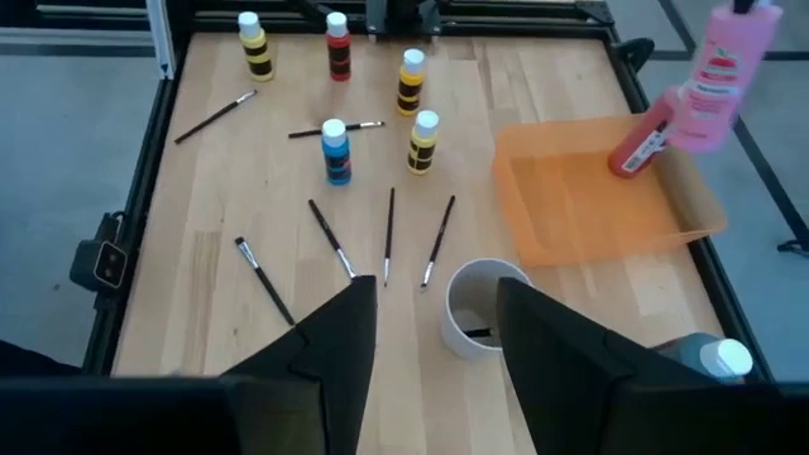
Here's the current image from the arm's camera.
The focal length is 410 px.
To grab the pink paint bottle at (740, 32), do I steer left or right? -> Right
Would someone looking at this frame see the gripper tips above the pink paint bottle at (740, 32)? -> No
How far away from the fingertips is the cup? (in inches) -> About 14.4 inches
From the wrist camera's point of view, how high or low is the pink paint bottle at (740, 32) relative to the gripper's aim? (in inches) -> Up by 3.5 inches
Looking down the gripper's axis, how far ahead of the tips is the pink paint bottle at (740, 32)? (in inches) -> About 11.5 inches
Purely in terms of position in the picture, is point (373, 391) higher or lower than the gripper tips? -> Lower
